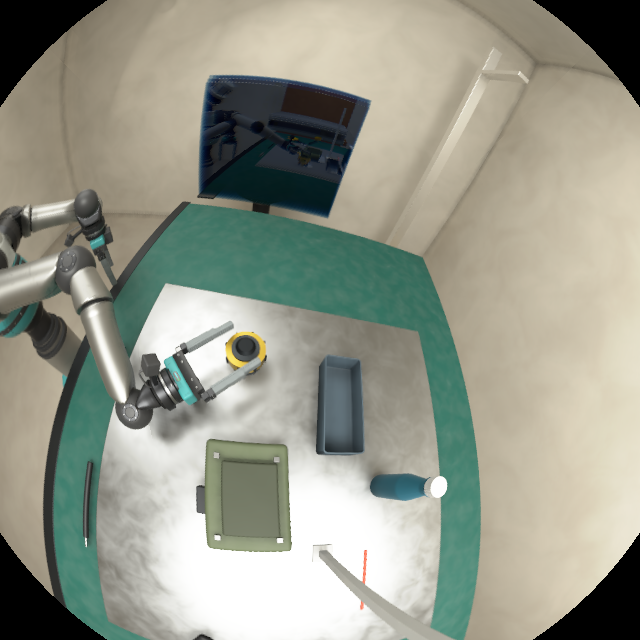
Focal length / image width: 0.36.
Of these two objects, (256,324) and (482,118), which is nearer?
(256,324)

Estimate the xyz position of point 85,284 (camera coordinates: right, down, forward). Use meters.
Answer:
(-0.373, -0.056, 0.230)

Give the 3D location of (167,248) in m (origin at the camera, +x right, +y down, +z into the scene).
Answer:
(-0.483, -0.227, 0.600)

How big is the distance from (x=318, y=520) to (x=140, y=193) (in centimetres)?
267.4

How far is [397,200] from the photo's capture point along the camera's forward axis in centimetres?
171.5

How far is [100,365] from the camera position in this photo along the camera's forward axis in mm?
238

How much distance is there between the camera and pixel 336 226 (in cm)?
197.4

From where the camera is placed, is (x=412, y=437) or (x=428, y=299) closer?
(x=412, y=437)

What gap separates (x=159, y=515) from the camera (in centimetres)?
23.5

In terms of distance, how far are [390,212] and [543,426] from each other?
1.933m

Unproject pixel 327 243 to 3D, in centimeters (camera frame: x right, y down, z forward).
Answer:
(2.7, -27.8, 81.1)

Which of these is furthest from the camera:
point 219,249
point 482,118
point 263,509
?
point 482,118

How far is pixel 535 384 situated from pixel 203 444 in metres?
1.444

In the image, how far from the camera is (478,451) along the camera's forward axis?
1.058 meters

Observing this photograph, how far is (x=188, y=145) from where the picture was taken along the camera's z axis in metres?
1.276

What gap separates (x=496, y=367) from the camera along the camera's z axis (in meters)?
1.123

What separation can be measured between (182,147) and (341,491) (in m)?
2.282

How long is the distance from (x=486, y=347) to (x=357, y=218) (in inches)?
57.94

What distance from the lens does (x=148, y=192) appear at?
1552 millimetres

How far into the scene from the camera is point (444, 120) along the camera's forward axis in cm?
107.9

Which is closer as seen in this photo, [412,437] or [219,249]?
[412,437]

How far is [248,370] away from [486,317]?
153.9 cm

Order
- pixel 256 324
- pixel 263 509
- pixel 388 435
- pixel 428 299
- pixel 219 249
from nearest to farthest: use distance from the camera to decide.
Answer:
pixel 263 509
pixel 388 435
pixel 256 324
pixel 219 249
pixel 428 299
